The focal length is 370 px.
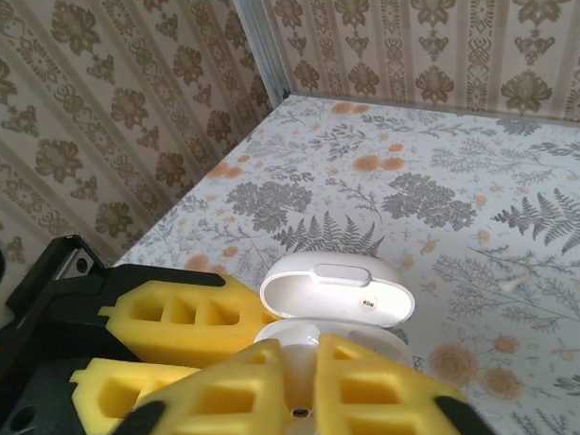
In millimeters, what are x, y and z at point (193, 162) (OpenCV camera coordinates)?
(-198, -113, 758)

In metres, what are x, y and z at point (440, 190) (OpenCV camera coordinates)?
(0.206, -0.037, 0.503)

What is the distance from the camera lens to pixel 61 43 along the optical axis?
1.733 feet

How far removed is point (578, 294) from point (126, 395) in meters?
0.422

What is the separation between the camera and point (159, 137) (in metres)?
0.686

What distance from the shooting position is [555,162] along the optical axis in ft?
1.565

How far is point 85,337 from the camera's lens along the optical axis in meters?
0.114

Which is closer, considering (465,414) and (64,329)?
(465,414)

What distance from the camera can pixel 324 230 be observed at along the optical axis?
518mm

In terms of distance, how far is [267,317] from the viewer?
11.9 centimetres

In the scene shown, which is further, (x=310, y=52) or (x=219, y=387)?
(x=310, y=52)

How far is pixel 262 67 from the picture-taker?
816 millimetres

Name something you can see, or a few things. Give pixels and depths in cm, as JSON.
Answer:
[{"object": "white earbud", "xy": [305, 392], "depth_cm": 9.2}]

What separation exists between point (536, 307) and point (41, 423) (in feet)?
1.356

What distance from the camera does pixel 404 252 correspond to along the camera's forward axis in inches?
17.85

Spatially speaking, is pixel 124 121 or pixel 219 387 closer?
pixel 219 387

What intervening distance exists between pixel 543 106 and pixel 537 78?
0.157ft

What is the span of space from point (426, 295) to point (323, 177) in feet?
0.854
